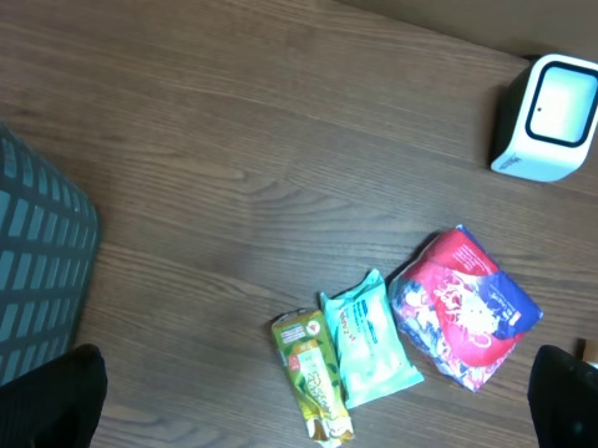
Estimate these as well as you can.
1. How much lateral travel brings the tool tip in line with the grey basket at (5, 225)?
Left: 192 mm.
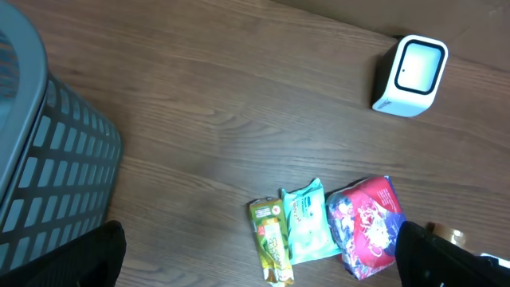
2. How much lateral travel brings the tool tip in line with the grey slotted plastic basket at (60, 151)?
Left: 192 mm.
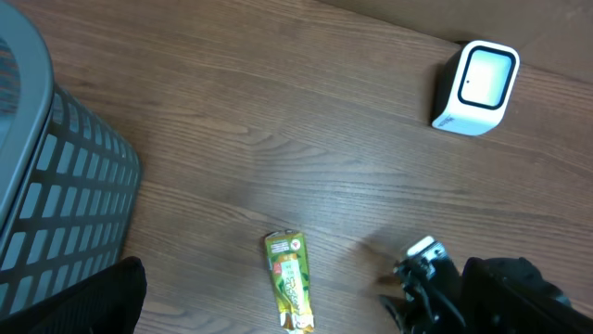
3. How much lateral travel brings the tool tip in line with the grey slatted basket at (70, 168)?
Left: 193 mm.
